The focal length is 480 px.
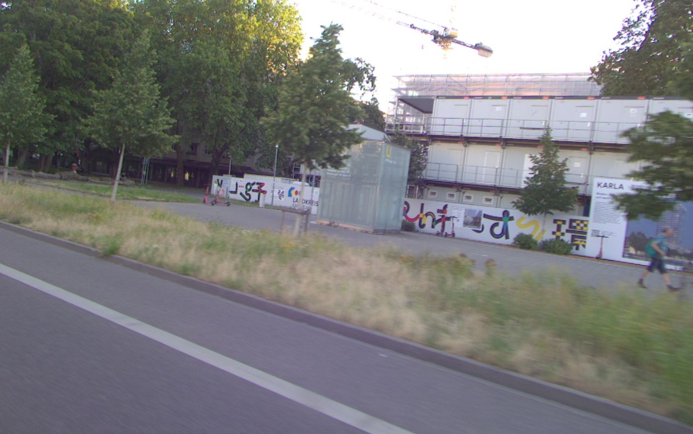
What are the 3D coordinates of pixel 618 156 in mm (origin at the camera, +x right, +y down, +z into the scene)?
(14980, -3187, 25966)

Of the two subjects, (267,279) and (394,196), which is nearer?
(267,279)

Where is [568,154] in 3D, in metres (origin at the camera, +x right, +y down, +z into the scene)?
(12.83, -3.45, 27.36)

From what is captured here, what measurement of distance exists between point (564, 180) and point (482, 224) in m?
5.21

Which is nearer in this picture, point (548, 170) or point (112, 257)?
point (112, 257)

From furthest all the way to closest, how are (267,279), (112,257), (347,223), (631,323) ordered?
1. (347,223)
2. (112,257)
3. (267,279)
4. (631,323)

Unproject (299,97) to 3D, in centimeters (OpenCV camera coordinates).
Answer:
(-122, -297, 1232)

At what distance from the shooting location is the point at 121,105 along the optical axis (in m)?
17.2

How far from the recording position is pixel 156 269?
7957 mm

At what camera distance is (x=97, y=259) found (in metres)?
8.77

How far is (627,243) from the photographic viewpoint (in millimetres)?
24146

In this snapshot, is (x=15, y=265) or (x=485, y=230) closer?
(x=15, y=265)

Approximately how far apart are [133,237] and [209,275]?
11.2 feet

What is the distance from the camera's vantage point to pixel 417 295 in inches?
302

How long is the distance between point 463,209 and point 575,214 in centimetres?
625

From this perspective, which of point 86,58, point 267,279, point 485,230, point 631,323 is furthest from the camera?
point 86,58

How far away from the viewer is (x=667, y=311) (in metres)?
6.84

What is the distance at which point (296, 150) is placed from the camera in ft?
39.7

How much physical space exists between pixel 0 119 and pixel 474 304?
23.7 meters

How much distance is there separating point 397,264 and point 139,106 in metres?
11.9

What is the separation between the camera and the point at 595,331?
19.5ft

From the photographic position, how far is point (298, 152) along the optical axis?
489 inches

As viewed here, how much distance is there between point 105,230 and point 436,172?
24165 millimetres
